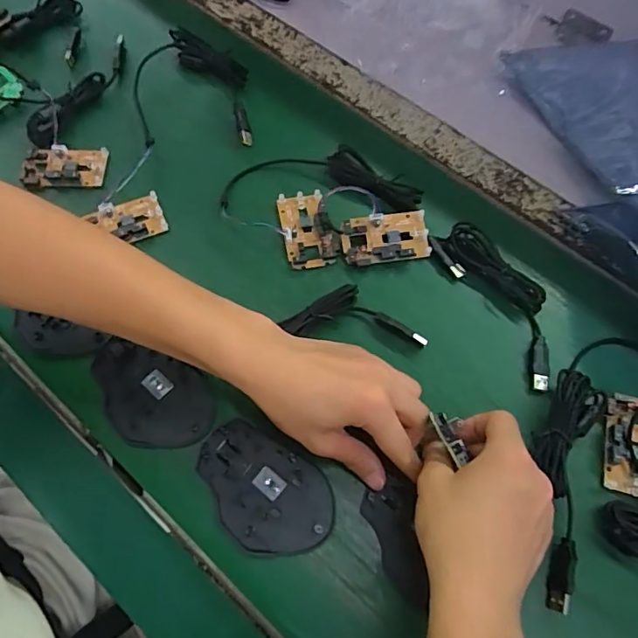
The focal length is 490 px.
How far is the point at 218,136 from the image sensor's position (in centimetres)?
52.1

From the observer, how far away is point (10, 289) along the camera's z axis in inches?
11.86

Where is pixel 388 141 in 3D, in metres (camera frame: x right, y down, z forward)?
(0.073, -0.188, 0.522)

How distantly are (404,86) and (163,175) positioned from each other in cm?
28.9

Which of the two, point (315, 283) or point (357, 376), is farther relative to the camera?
point (315, 283)

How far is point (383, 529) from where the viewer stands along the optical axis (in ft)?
1.177

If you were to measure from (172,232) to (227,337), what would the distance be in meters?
0.186

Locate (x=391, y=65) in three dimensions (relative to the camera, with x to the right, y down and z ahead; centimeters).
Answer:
(8.4, -29.0, 56.5)

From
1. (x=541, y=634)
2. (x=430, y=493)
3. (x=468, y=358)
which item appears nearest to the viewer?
(x=430, y=493)

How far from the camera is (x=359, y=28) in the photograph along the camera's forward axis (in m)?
0.603

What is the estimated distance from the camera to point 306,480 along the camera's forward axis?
0.369m

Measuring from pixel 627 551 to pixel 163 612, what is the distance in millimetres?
328

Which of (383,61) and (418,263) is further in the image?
(383,61)

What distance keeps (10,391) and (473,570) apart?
1.171 ft

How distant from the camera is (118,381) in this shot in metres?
0.395

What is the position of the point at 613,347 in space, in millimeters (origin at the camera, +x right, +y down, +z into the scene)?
(256, 25, 429)

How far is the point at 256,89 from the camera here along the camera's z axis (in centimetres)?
54.6

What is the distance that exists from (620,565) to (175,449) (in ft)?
1.106

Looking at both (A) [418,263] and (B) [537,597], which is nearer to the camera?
(B) [537,597]

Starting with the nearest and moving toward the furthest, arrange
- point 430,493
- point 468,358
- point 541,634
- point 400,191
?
point 430,493
point 541,634
point 468,358
point 400,191

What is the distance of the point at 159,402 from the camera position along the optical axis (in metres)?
0.391

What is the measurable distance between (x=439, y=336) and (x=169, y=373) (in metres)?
0.234

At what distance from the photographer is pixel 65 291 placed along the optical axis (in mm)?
305
